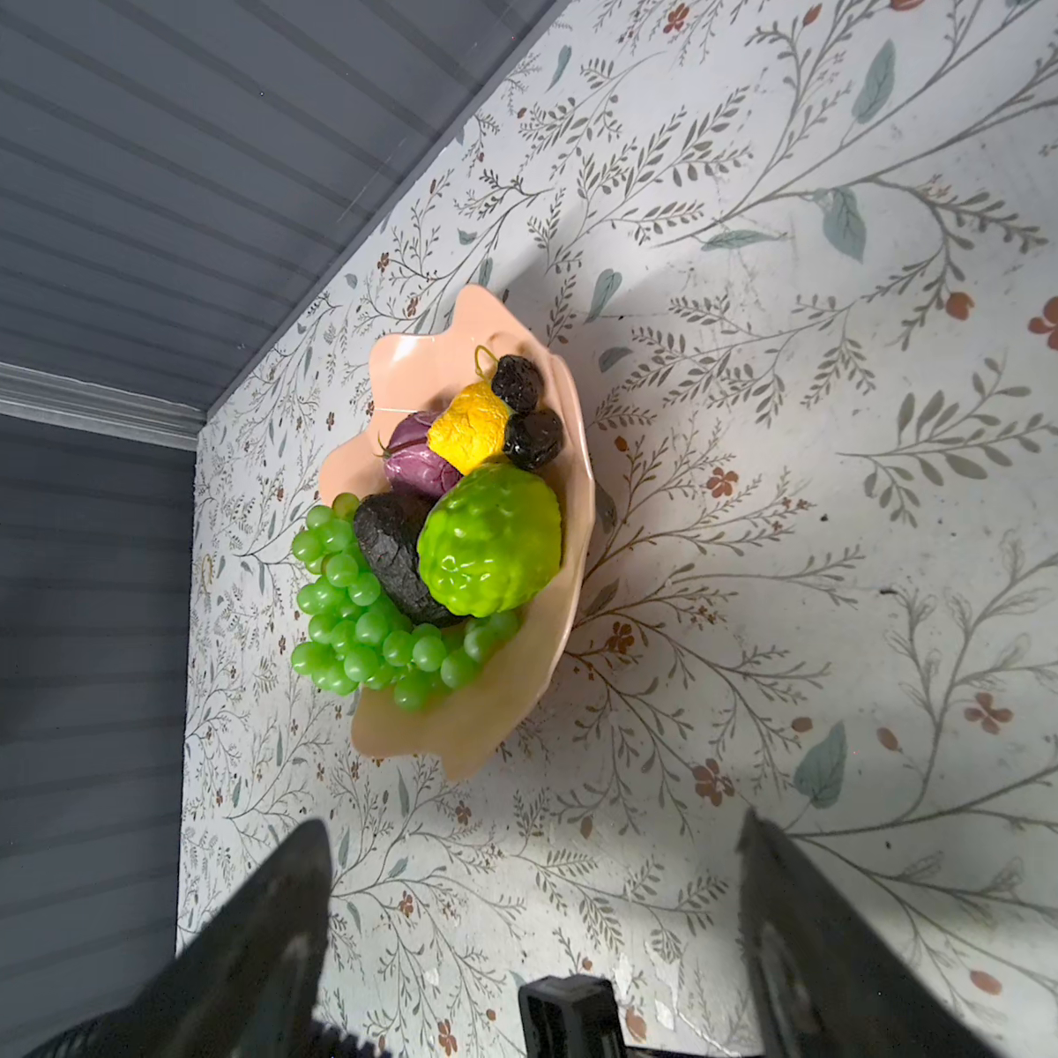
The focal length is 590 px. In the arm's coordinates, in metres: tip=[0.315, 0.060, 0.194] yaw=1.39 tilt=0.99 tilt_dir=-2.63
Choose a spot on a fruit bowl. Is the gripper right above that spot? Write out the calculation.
Fruit bowl: pixel (419, 365)
Going straight down, the gripper lands at: (868, 742)
Offset right in the image ≈ -0.223 m
Offset up in the image ≈ 0.203 m
Image right, in the arm's axes = (cos(yaw), sin(yaw)) = (cos(1.39), sin(1.39)) = (0.180, 0.984)
Image up, in the arm's axes = (-sin(yaw), cos(yaw)) = (-0.984, 0.180)
Move = offset right × image right + offset up × image up = -0.223 × (0.180, 0.984) + 0.203 × (-0.984, 0.180) = (-0.240, -0.183) m
New position = tip + move = (0.315, 0.060) + (-0.240, -0.183) = (0.075, -0.123) m
Length of the move = √((-0.240)² + (-0.183)²) = 0.302 m
Lined up (within 0.02 m)? 0.302 ≥ 0.02, so no
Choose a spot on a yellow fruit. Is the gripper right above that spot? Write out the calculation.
Yellow fruit: pixel (465, 438)
Going straight down, the gripper lands at: (868, 742)
Offset right in the image ≈ -0.160 m
Offset up in the image ≈ 0.137 m
Image right, in the arm's axes = (cos(yaw), sin(yaw)) = (cos(1.39), sin(1.39)) = (0.180, 0.984)
Image up, in the arm's axes = (-sin(yaw), cos(yaw)) = (-0.984, 0.180)
Move = offset right × image right + offset up × image up = -0.160 × (0.180, 0.984) + 0.137 × (-0.984, 0.180) = (-0.164, -0.133) m
New position = tip + move = (0.315, 0.060) + (-0.164, -0.133) = (0.151, -0.073) m
Length of the move = √((-0.164)² + (-0.133)²) = 0.211 m
Lined up (within 0.02 m)? 0.211 ≥ 0.02, so no
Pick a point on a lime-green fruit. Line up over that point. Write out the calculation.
Lime-green fruit: pixel (489, 545)
Going straight down, the gripper lands at: (868, 742)
Offset right in the image ≈ -0.132 m
Offset up in the image ≈ 0.079 m
Image right, in the arm's axes = (cos(yaw), sin(yaw)) = (cos(1.39), sin(1.39)) = (0.180, 0.984)
Image up, in the arm's axes = (-sin(yaw), cos(yaw)) = (-0.984, 0.180)
Move = offset right × image right + offset up × image up = -0.132 × (0.180, 0.984) + 0.079 × (-0.984, 0.180) = (-0.101, -0.116) m
New position = tip + move = (0.315, 0.060) + (-0.101, -0.116) = (0.214, -0.056) m
Length of the move = √((-0.101)² + (-0.116)²) = 0.154 m
Already lined up (within 0.02 m)? 0.154 ≥ 0.02, so no
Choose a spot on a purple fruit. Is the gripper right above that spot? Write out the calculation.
Purple fruit: pixel (419, 472)
Going straight down, the gripper lands at: (868, 742)
Offset right in the image ≈ -0.210 m
Offset up in the image ≈ 0.132 m
Image right, in the arm's axes = (cos(yaw), sin(yaw)) = (cos(1.39), sin(1.39)) = (0.180, 0.984)
Image up, in the arm's axes = (-sin(yaw), cos(yaw)) = (-0.984, 0.180)
Move = offset right × image right + offset up × image up = -0.210 × (0.180, 0.984) + 0.132 × (-0.984, 0.180) = (-0.168, -0.183) m
New position = tip + move = (0.315, 0.060) + (-0.168, -0.183) = (0.147, -0.123) m
Length of the move = √((-0.168)² + (-0.183)²) = 0.248 m
Lined up (within 0.02 m)? 0.248 ≥ 0.02, so no
